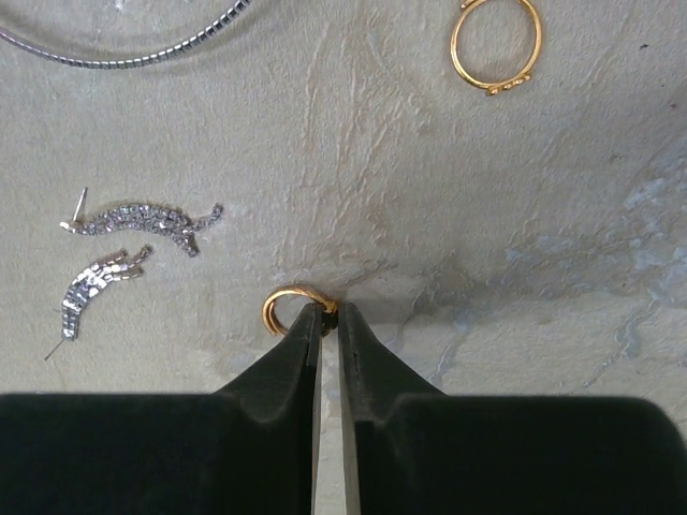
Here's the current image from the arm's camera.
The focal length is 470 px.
camera-nearest of the surface at (191,336) and the surface at (641,91) ... The surface at (641,91).
distant one of the surface at (673,158), the surface at (571,493) ... The surface at (673,158).
the surface at (420,225) → the surface at (191,336) length ... 86 mm.
the surface at (20,363) range from camera ... 168 mm.
